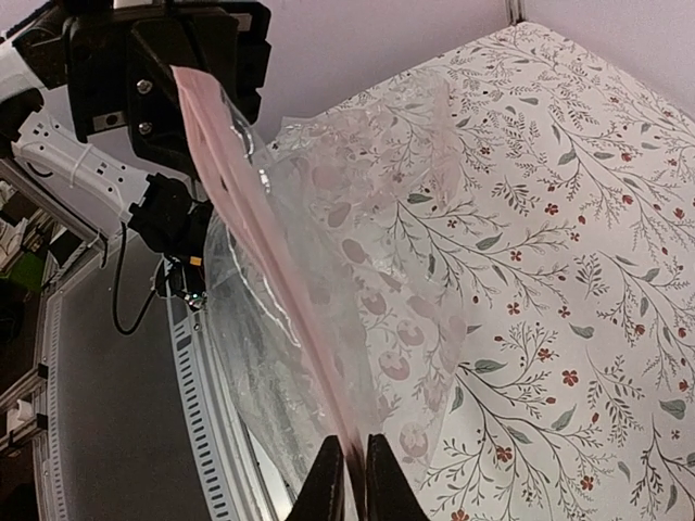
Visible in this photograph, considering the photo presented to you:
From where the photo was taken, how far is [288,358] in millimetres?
409

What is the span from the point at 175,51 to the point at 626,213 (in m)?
0.46

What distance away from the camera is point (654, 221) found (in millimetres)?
333

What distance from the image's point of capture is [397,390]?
35.3 cm

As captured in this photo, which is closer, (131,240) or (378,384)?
(378,384)

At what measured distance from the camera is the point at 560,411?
28.7 centimetres

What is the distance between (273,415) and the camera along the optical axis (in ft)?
1.24

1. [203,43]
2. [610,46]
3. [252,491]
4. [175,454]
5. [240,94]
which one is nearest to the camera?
[203,43]

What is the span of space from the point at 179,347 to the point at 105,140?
1.300ft

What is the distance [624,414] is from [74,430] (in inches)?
30.47

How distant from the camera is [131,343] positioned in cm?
51.0

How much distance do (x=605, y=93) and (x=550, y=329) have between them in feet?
1.33

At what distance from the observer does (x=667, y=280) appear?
0.978ft

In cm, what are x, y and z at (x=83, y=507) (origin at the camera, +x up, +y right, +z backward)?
(-39.4, -42.0, -38.6)

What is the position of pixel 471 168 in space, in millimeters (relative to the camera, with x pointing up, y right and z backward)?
(118, 162, -459)

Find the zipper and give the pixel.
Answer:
(255, 239)

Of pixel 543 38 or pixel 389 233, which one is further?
pixel 543 38

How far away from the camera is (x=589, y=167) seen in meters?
0.40
